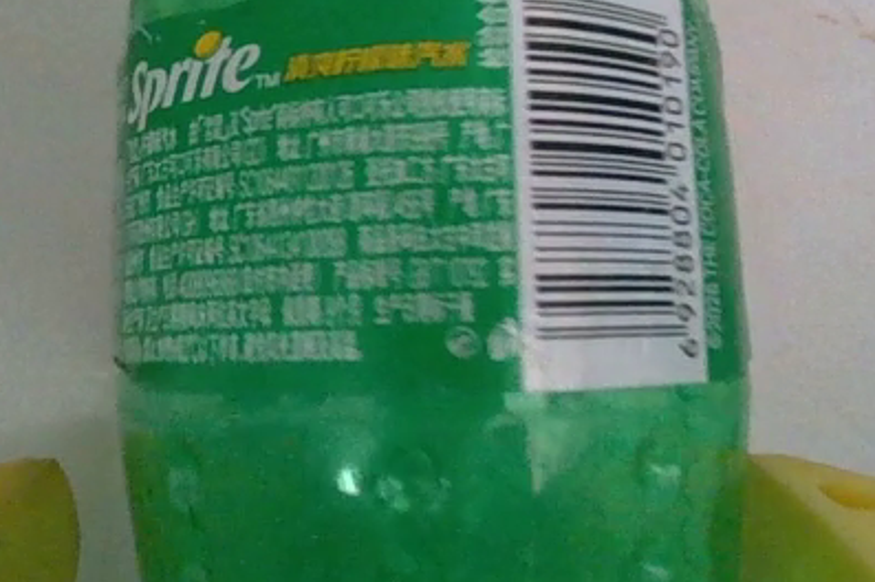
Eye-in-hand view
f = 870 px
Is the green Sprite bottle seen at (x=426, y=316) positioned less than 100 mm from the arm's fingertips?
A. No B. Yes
B.
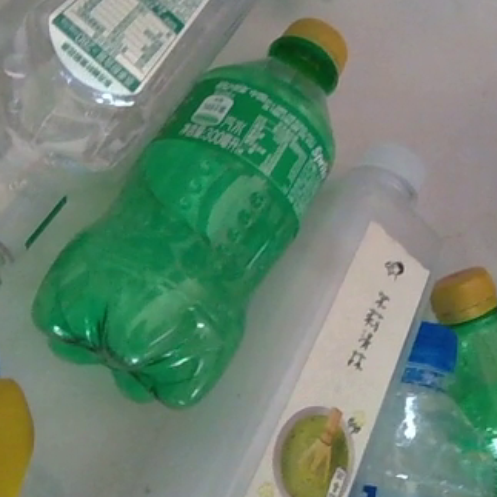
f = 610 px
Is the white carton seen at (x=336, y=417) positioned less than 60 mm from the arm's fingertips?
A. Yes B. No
B.
